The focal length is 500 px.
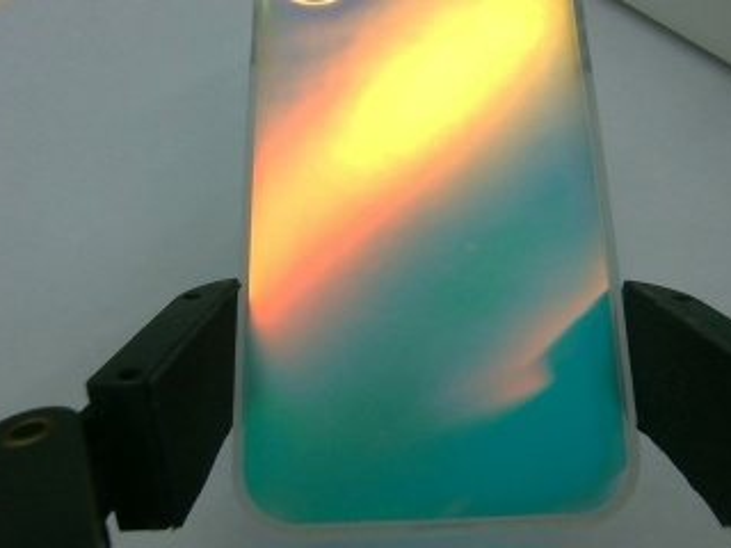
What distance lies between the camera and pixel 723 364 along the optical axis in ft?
0.21

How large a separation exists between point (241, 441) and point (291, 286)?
0.089ft

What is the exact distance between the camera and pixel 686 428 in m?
0.07

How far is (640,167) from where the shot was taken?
197 mm

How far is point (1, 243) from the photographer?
0.18 meters

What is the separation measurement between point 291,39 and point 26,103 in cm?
17.8

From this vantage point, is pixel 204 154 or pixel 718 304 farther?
pixel 204 154

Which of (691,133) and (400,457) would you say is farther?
(691,133)

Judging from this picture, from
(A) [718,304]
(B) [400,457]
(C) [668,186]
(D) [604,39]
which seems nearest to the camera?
(B) [400,457]

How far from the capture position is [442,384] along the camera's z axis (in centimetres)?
8.0

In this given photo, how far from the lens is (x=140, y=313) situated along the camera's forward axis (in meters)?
0.17

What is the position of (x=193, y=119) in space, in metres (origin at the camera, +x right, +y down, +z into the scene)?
(-0.072, -0.065, 0.211)

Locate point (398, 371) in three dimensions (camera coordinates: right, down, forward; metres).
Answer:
(0.006, 0.016, 0.081)

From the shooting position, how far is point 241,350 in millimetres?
88

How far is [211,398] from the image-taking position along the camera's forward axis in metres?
0.08

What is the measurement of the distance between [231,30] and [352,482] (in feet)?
0.73
